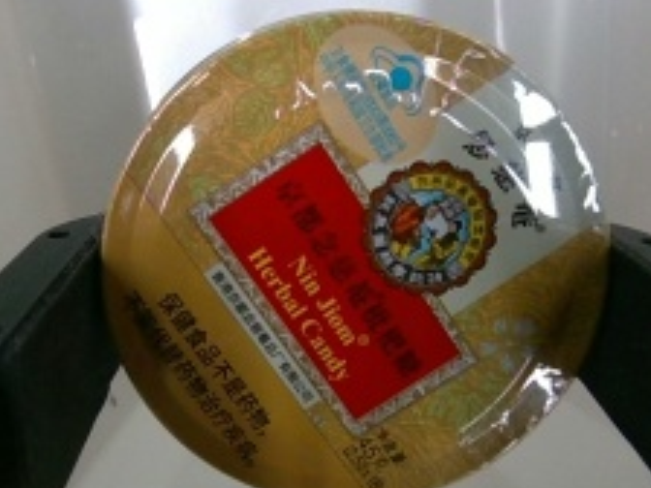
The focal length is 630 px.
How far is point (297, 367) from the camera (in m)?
0.086
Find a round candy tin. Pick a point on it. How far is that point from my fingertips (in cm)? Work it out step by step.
Where the fingertips would meet: at (331, 243), depth ≈ 11.2 cm
Round candy tin: at (356, 242), depth ≈ 8.2 cm
Forward = object depth - fingertip depth = 8.2 - 11.2 = -3.0 cm
Right of the fingertips ≈ 0.1 cm
Down from the fingertips ≈ -0.2 cm
Total distance = sqrt(forward^2 + right^2 + down^2) = sqrt((-3.0)^2 + 0.1^2 + (-0.2)^2) = 3.0 cm
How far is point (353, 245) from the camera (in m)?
0.082
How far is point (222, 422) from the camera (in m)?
0.088
